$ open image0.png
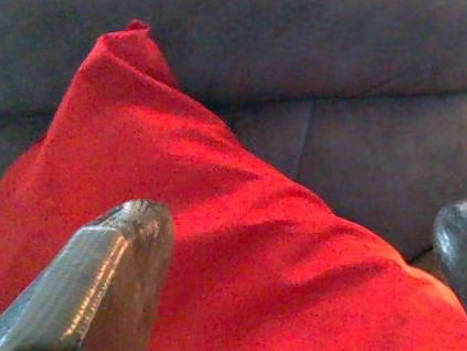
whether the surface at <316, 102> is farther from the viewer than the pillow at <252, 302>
yes

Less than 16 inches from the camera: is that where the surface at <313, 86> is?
no

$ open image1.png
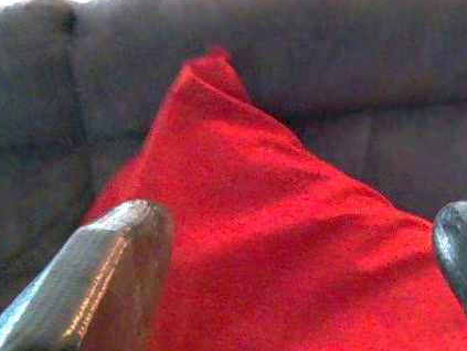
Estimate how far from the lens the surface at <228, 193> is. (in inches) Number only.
20.5

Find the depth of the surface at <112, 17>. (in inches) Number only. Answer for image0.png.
20.5

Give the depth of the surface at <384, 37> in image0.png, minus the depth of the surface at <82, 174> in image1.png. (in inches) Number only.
-6.2

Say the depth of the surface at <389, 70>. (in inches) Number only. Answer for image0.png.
21.0

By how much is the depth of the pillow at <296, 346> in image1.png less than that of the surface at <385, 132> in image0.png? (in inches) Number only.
3.6

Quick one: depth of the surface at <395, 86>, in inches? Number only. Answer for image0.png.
21.4

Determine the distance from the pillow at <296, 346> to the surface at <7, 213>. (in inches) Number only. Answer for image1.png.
18.1

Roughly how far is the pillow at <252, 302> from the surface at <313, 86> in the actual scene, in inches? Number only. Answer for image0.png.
10.7

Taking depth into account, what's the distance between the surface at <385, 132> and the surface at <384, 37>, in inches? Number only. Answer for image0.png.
4.5

